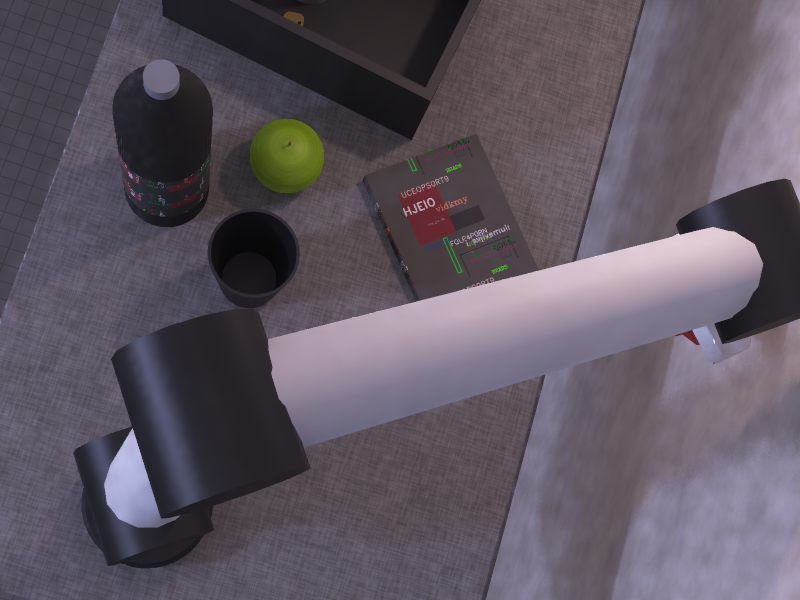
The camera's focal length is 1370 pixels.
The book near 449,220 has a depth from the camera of 146 centimetres.
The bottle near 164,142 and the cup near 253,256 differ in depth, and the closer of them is the bottle.
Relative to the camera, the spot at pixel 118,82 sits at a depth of 145 centimetres.
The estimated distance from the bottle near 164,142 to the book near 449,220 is 37 centimetres.
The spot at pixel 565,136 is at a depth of 152 centimetres.
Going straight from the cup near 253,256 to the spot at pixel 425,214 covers 19 centimetres.
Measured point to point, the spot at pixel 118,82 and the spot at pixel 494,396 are 52 centimetres apart.
